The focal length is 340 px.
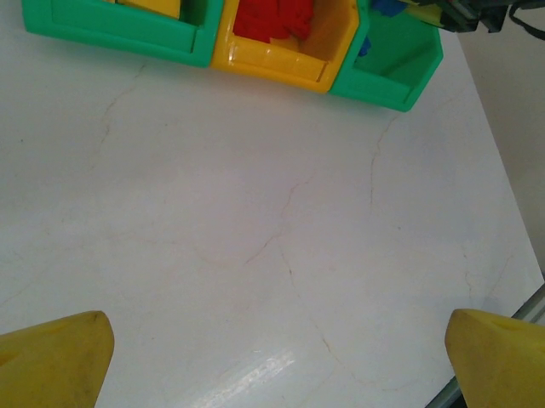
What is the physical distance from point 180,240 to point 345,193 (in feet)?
0.589

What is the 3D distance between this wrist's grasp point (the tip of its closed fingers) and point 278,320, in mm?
205

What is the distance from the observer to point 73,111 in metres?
0.238

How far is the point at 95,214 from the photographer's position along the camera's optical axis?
23.3cm

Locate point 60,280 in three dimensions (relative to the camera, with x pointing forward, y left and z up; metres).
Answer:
(0.215, 0.138, -0.050)

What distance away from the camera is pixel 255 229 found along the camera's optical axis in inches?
11.53

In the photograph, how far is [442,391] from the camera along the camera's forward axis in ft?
1.219

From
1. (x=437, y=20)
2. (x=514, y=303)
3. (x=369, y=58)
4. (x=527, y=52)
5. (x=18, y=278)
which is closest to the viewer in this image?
(x=18, y=278)

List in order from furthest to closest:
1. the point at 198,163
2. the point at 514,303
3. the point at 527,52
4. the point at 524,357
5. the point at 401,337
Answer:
the point at 527,52, the point at 514,303, the point at 401,337, the point at 198,163, the point at 524,357

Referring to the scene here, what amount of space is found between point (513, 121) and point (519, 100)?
3.4 cm

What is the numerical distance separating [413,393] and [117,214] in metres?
0.342

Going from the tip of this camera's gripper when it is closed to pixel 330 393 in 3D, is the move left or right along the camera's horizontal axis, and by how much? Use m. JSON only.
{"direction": "right", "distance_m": 0.051}

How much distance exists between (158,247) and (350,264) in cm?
18.8

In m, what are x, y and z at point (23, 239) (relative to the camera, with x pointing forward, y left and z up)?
(0.210, 0.158, -0.023)

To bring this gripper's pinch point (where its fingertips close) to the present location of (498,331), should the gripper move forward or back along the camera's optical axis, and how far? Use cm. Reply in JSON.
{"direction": "back", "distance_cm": 1.9}

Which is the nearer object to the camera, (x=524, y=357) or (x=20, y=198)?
(x=524, y=357)

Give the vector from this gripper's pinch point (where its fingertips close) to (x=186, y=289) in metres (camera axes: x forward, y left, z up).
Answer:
(0.160, 0.068, -0.030)

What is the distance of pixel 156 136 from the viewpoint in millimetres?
264

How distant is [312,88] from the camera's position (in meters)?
0.316

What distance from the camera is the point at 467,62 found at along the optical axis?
55.0 centimetres

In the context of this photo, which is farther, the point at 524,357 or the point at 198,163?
the point at 198,163

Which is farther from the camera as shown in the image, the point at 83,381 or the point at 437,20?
the point at 437,20

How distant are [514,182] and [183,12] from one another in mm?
597

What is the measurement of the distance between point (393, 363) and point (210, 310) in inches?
8.23

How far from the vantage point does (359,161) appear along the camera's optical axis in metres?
0.372

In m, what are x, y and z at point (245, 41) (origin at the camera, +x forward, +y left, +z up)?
(0.265, 0.022, 0.129)

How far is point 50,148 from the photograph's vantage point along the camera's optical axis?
0.226m
